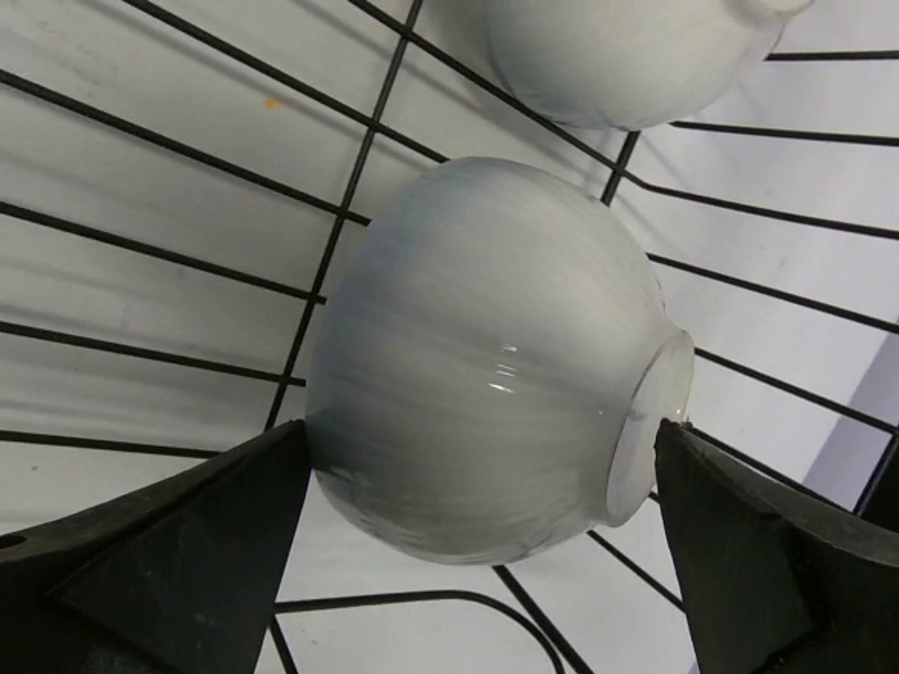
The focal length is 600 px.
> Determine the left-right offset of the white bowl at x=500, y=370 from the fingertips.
0.005 m right
